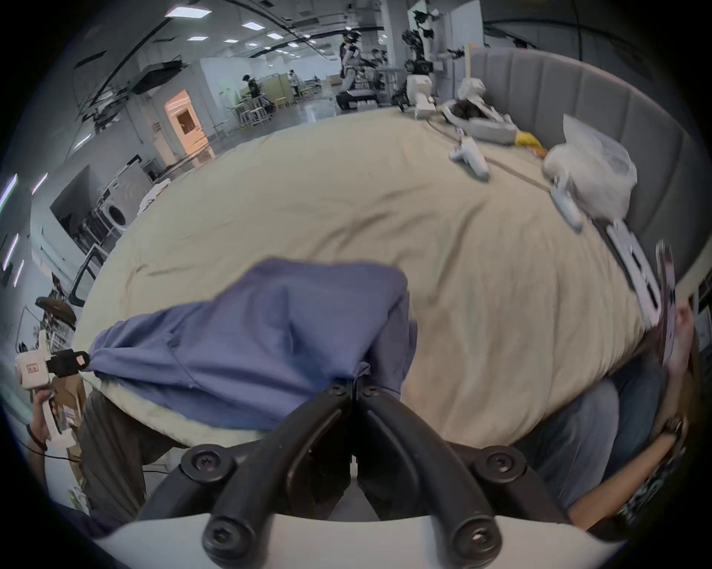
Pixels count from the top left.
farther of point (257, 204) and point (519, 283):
point (257, 204)
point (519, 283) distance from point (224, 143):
5781 millimeters
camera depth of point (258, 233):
312 millimeters
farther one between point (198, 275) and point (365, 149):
point (365, 149)
